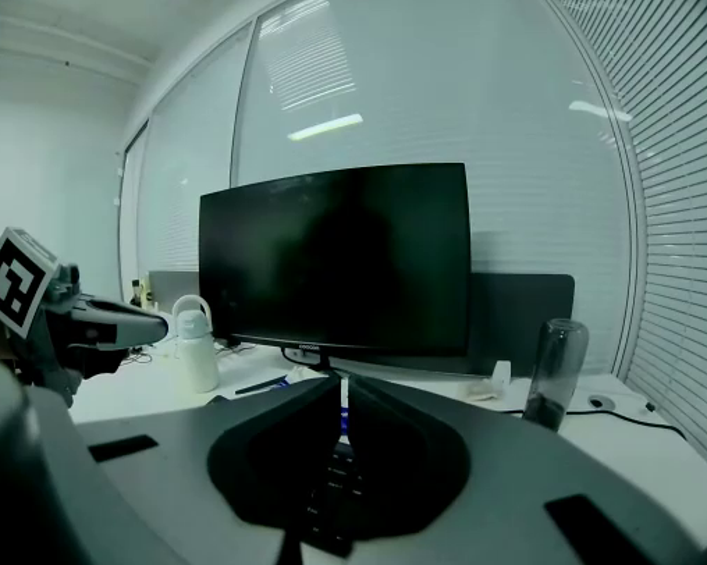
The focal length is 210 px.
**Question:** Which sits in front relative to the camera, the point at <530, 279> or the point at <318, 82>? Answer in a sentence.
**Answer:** Between the point at <530, 279> and the point at <318, 82>, the one closer to the camera is the point at <530, 279>.

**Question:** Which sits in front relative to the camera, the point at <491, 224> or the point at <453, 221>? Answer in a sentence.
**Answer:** Between the point at <491, 224> and the point at <453, 221>, the one closer to the camera is the point at <453, 221>.

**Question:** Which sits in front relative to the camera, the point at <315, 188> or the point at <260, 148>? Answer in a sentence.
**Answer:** Between the point at <315, 188> and the point at <260, 148>, the one closer to the camera is the point at <315, 188>.

